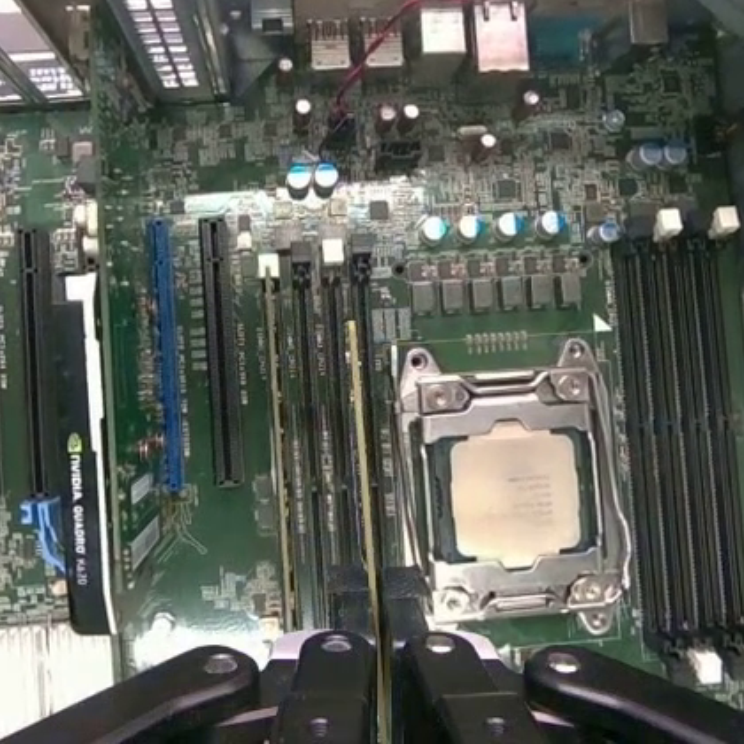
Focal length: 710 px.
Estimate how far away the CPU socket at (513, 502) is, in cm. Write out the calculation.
Actual size ≈ 8.3 cm
Endpoints: (506, 371), (520, 615)
Apparent size = √((520 - 506)² + (615 - 371)²) = 244 px
Depth = focal length × actual size / apparent size = 710 × 8.3 / 244 = 24.2 cm
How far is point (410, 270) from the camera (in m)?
0.246
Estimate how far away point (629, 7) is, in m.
0.231
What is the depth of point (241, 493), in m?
0.240
